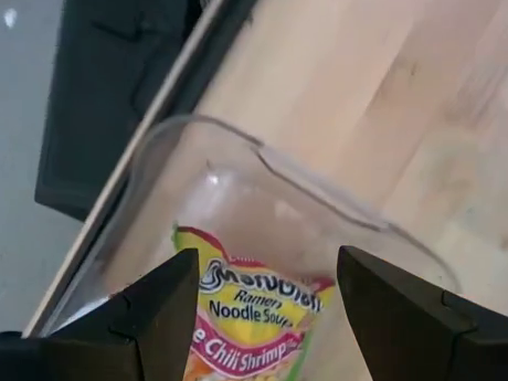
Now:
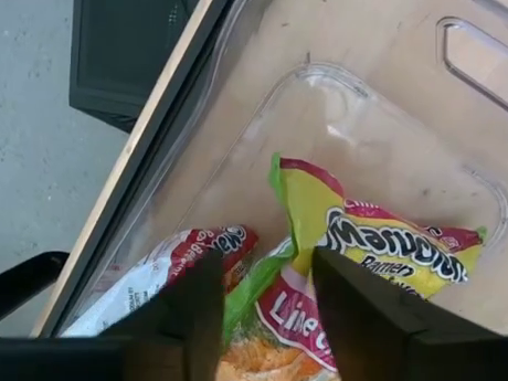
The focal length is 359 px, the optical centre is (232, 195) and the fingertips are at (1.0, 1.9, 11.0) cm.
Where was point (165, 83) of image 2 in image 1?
[110, 186]
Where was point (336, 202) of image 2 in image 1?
[216, 254]
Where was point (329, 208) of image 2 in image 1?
[210, 257]
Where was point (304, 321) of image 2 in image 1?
[194, 332]
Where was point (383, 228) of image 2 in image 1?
[256, 273]
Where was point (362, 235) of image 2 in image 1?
[238, 277]
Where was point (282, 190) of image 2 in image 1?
[175, 244]
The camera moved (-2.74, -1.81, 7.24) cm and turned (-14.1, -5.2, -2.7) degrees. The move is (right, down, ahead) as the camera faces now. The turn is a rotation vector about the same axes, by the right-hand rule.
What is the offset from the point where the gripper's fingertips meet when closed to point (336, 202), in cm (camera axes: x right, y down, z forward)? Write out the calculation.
Match in image 1: (216, 254)
Lens distortion: small
Without the rotation = (216, 254) rotated by (14.1, 5.2, 2.7) degrees = (248, 165)
Shift in x = 248 - 336 = -88 px
Pixels from centre = 248 - 232 = 16 px
Depth = (focal length * move right - pixels from centre * move ahead) / shift = (359 * (-2.74) - 16 * 7.24) / (-88) = (-983.66 - 115.84) / (-88) = -1099.5 / (-88) = 12.5 cm
Right of the camera = (x - centre x) * depth / focal length = (336 - 232) * 12.5 / 359 = 3.6 cm
Down from the camera = (y - centre y) * depth / focal length = (202 - 195) * 12.5 / 359 = 0.2 cm
From the fingertips = (right, down, depth) - fingertips = (3.6, 0.2, 12.5) - (1.0, 1.9, 11.0) = (2.6, -1.7, 1.5) cm
Between the fingers? no
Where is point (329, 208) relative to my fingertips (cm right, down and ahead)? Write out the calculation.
Match in image 1: (210, 257)
Lens distortion: small
Without the rotation = (210, 257) rotated by (14.1, 5.2, 2.7) degrees = (242, 168)
Shift in x = 242 - 329 = -87 px
Pixels from centre = 242 - 232 = 10 px
Depth = (focal length * move right - pixels from centre * move ahead) / shift = (359 * (-2.74) - 10 * 7.24) / (-87) = (-983.66 - 72.4) / (-87) = -1056.06 / (-87) = 12.1 cm
Right of the camera = (x - centre x) * depth / focal length = (329 - 232) * 12.1 / 359 = 3.3 cm
Down from the camera = (y - centre y) * depth / focal length = (208 - 195) * 12.1 / 359 = 0.4 cm
From the fingertips = (right, down, depth) - fingertips = (3.3, 0.4, 12.1) - (1.0, 1.9, 11.0) = (2.3, -1.5, 1.1) cm
Between the fingers? no
